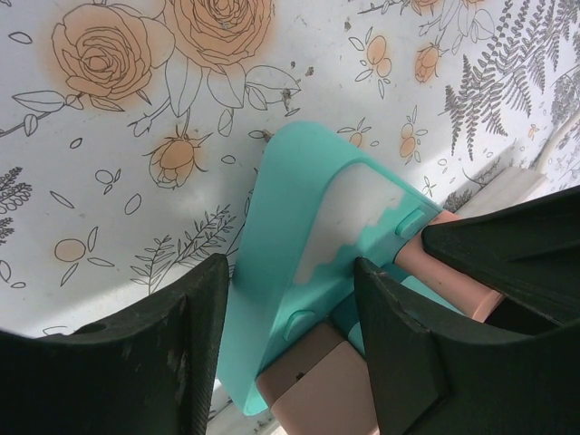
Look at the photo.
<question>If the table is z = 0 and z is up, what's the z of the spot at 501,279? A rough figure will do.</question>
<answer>0.08 m</answer>
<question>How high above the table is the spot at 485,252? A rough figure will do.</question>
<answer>0.07 m</answer>
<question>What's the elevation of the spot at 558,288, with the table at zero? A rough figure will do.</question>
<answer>0.10 m</answer>
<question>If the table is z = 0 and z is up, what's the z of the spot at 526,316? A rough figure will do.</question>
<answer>0.09 m</answer>
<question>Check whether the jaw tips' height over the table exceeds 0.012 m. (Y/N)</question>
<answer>Y</answer>
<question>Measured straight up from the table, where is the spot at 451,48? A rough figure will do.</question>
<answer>0.00 m</answer>
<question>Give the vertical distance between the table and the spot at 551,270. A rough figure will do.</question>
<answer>0.09 m</answer>
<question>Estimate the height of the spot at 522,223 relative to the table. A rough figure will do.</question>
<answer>0.07 m</answer>
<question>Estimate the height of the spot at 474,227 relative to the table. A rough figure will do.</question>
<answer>0.06 m</answer>
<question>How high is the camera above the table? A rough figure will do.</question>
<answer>0.13 m</answer>
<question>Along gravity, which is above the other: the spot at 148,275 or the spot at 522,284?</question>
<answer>the spot at 522,284</answer>
